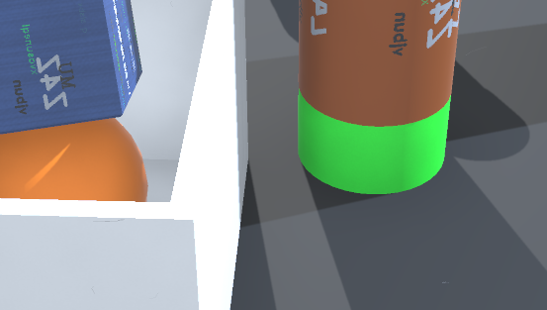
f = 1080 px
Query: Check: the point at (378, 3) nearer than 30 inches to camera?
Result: Yes.
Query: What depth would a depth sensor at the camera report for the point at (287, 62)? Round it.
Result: 25 inches.
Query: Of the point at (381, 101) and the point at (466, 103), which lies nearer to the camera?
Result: The point at (381, 101).
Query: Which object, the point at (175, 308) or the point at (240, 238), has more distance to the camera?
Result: The point at (240, 238).
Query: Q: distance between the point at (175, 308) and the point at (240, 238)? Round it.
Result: 6 inches.
